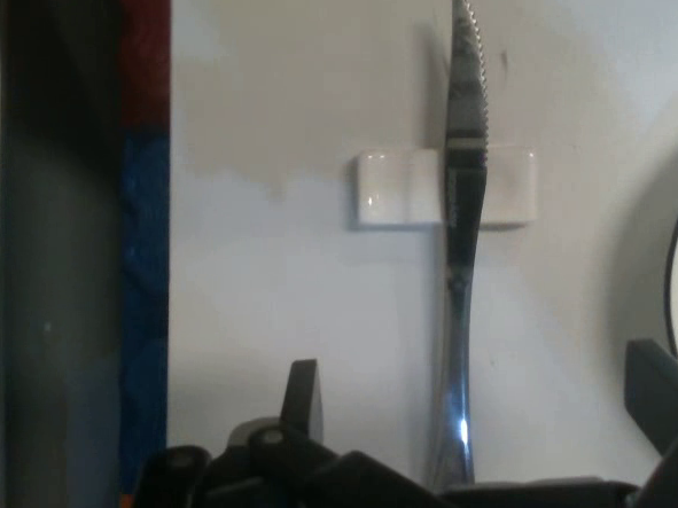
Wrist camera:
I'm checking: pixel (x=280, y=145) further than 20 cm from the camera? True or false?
True.
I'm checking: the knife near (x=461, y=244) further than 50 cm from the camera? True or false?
False.
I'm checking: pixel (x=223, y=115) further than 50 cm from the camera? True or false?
False.
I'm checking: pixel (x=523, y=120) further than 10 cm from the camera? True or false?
True.
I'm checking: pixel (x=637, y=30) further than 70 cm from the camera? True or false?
False.
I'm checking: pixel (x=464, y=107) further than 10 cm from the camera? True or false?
True.
